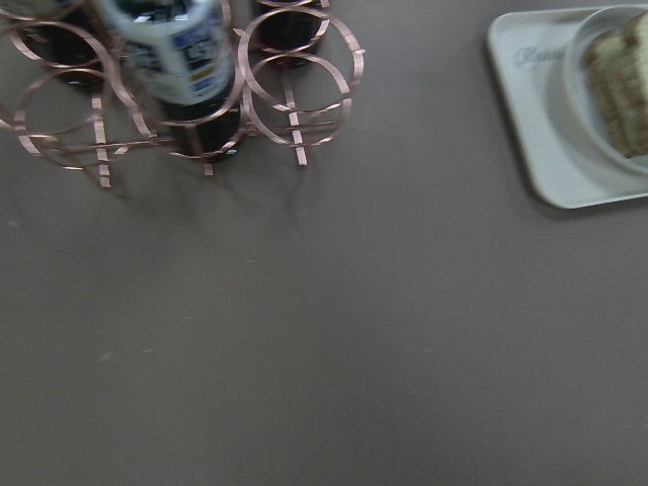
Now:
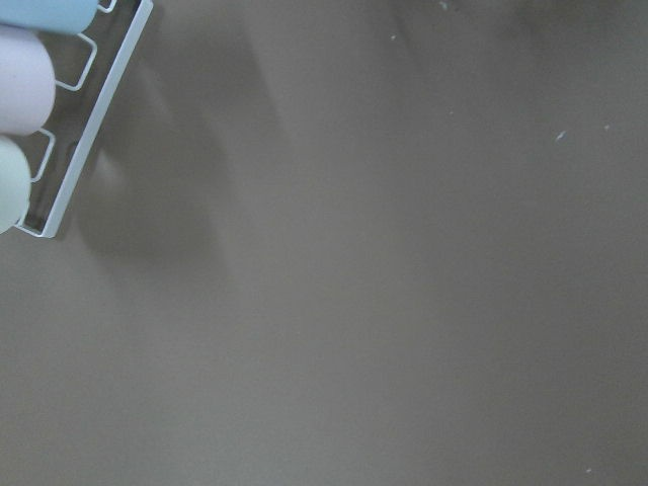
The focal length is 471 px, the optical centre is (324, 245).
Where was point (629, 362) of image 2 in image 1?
out of view
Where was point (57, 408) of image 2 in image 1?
out of view
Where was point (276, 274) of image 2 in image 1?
out of view
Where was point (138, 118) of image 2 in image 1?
out of view
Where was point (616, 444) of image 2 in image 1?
out of view
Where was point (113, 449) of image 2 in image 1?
out of view
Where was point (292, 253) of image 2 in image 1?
out of view
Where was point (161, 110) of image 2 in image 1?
out of view
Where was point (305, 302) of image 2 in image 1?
out of view
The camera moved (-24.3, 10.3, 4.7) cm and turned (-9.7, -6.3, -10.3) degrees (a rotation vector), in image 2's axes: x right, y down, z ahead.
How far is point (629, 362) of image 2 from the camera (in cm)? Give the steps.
Match in image 1: out of view, so can't triangulate
Depth by eye ≈ 36.9 cm
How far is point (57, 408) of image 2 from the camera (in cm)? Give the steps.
Match in image 1: out of view, so can't triangulate
Depth by eye ≈ 39.7 cm
